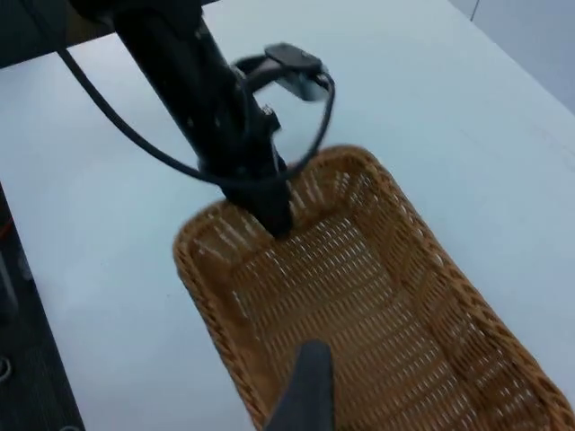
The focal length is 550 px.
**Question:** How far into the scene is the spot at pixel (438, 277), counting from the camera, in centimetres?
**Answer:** 49.7 centimetres

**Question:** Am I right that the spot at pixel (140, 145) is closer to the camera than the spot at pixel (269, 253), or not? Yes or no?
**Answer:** Yes

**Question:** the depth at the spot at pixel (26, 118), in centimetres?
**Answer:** 68.8 centimetres

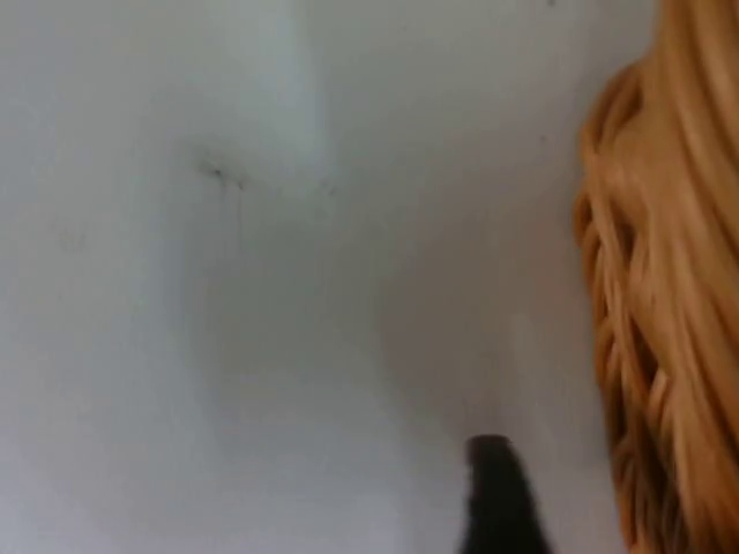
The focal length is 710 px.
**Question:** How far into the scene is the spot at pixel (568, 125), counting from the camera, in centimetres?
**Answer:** 13.2 centimetres

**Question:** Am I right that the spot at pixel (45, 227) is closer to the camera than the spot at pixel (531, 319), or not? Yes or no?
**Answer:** Yes

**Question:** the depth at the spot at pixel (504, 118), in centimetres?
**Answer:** 12.7 centimetres

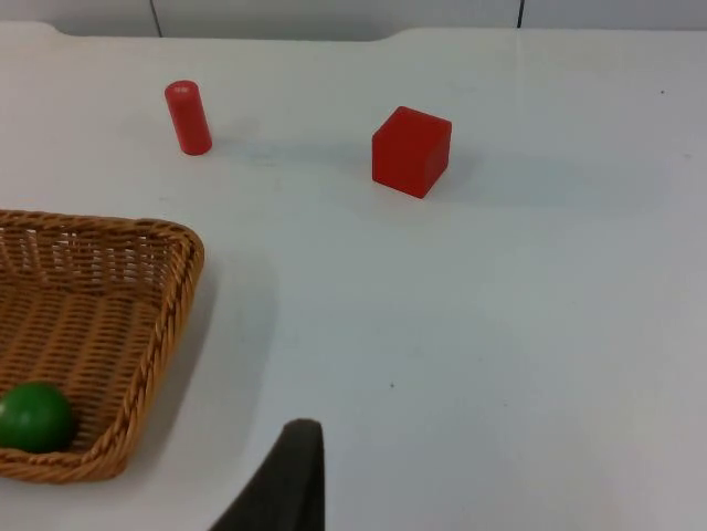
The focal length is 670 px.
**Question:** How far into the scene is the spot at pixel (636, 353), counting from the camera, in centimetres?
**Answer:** 45.0 centimetres

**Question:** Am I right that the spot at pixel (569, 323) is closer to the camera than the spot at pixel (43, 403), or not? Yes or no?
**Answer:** No

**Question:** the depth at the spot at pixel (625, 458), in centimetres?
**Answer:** 40.3 centimetres

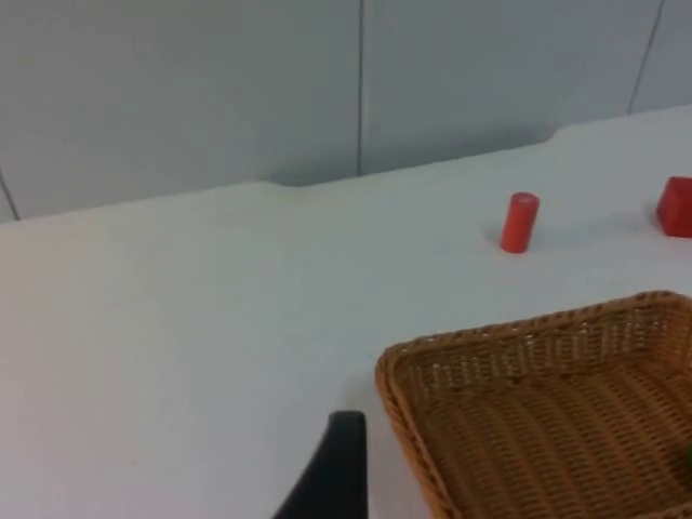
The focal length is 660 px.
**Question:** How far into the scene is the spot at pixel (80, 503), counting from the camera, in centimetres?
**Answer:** 48.6 centimetres

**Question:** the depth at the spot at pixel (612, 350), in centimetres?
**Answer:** 57.9 centimetres

